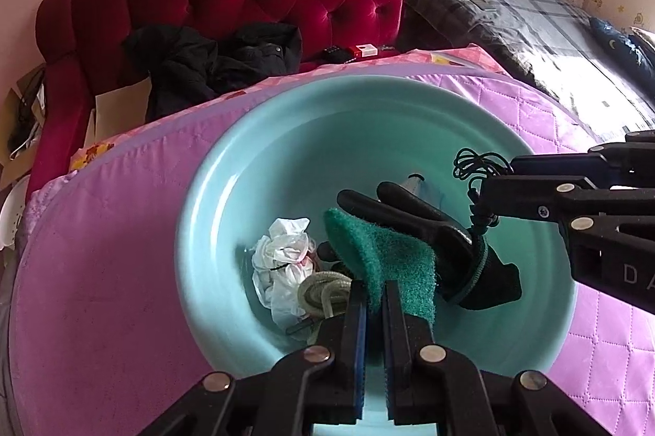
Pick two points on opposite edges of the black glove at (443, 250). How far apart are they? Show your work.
True size ≈ 12.8 cm
Edges: (376, 192), (504, 303)
Size in the image = sqrt((504 - 376)^2 + (303 - 192)^2) = 169 px
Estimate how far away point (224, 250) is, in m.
0.20
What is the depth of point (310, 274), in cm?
22.7
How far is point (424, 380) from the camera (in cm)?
6.9
